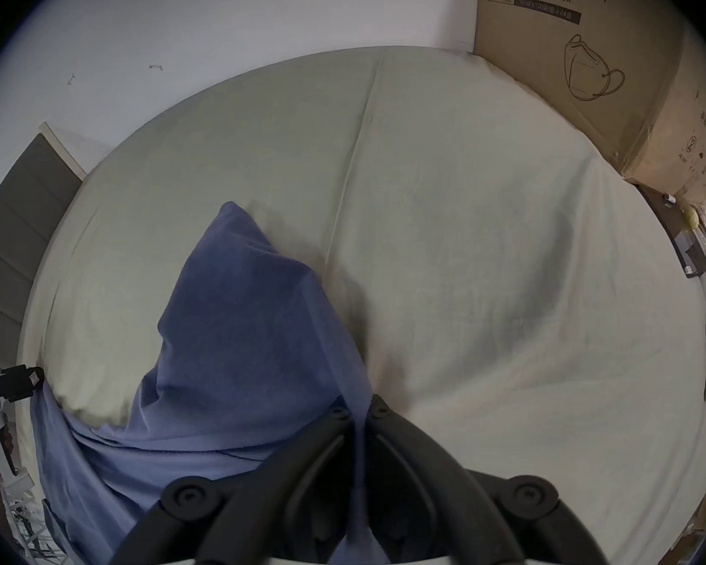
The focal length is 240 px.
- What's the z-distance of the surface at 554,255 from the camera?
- Somewhere near 0.137 m.
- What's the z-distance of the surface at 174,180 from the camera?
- Somewhere near 0.232 m.
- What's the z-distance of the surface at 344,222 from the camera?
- Somewhere near 0.163 m.
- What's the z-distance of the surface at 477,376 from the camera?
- Somewhere near 0.111 m.
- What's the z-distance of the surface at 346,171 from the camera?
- Somewhere near 0.187 m.
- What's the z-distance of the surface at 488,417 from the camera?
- Somewhere near 0.101 m.
